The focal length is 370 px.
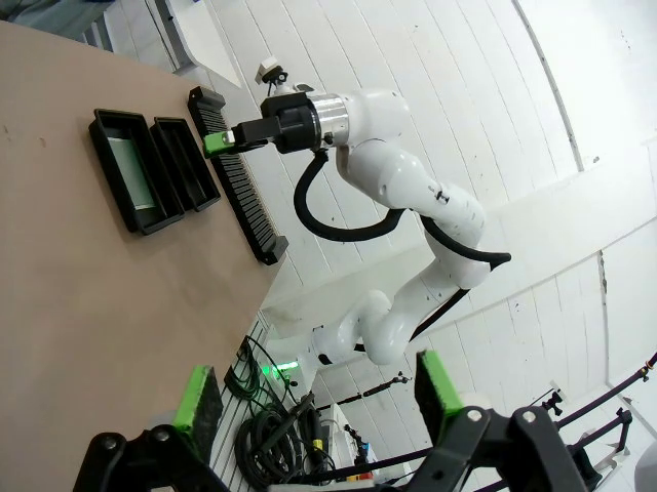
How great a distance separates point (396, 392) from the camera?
7.897 ft

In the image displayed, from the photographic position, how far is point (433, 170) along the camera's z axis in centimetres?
200.7

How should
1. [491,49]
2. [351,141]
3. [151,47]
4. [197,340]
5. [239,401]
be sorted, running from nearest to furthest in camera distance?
[197,340] < [351,141] < [239,401] < [491,49] < [151,47]

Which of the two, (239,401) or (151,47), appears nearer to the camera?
(239,401)

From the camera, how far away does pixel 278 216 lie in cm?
212.5

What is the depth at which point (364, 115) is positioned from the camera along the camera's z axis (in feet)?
1.83

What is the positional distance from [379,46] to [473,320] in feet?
5.75

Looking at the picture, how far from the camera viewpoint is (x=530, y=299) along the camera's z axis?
2.14 m

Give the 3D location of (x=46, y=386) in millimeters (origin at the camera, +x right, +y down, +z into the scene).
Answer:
(-244, 118, 241)

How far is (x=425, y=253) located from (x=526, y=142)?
2.973ft

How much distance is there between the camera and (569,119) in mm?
1817

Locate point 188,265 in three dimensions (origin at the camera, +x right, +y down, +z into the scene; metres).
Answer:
(-0.226, 0.025, 0.575)

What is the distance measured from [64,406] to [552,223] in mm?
2362

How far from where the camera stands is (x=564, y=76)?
5.753ft

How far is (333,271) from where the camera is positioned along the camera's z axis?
216.9cm

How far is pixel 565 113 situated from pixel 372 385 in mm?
2147

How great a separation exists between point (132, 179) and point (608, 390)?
10.904 feet

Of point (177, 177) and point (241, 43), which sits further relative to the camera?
point (241, 43)

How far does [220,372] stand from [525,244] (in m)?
2.01

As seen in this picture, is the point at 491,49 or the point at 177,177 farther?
the point at 491,49

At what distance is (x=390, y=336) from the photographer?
0.97 metres

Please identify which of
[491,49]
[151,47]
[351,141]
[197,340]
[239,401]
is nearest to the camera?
[197,340]

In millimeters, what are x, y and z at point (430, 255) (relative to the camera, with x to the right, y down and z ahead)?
(588, 28, 2057)
